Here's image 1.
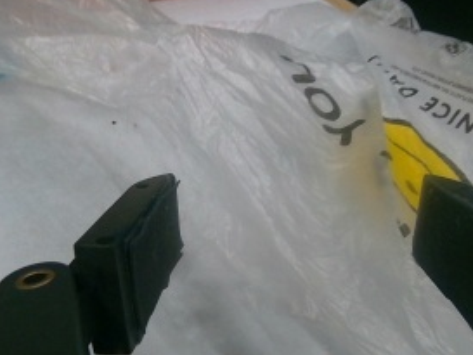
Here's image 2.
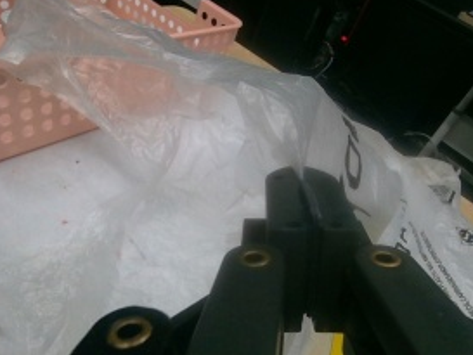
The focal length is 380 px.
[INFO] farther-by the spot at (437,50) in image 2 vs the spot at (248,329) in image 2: 1.431 m.
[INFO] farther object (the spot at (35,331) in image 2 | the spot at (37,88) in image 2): The spot at (37,88) in image 2.
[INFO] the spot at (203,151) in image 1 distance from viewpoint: 0.239 m.
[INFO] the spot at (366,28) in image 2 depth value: 1.696 m.
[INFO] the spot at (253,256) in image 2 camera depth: 0.074 m.
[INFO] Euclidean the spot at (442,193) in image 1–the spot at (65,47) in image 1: 0.276 m.
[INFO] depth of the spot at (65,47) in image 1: 0.281 m.
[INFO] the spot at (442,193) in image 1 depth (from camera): 0.086 m.
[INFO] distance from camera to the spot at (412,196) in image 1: 0.238 m.
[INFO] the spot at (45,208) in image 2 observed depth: 0.273 m.
